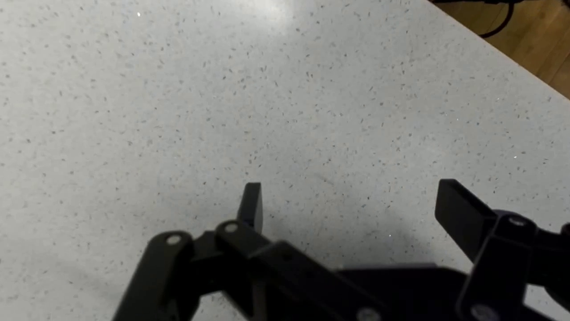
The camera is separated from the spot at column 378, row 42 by 25.3cm.
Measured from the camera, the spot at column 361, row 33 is 25.1cm away.
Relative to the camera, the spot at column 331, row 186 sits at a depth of 26.5cm.
